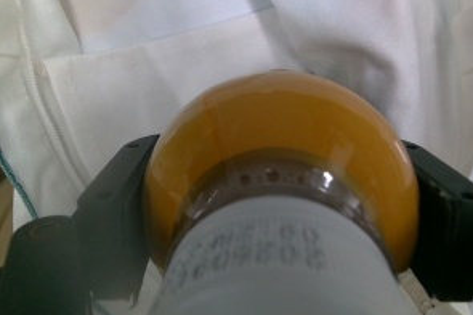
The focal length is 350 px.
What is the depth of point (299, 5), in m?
0.149
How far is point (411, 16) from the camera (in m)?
0.132
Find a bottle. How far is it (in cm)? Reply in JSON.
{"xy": [281, 208], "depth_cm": 6.2}
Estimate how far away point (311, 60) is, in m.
0.174
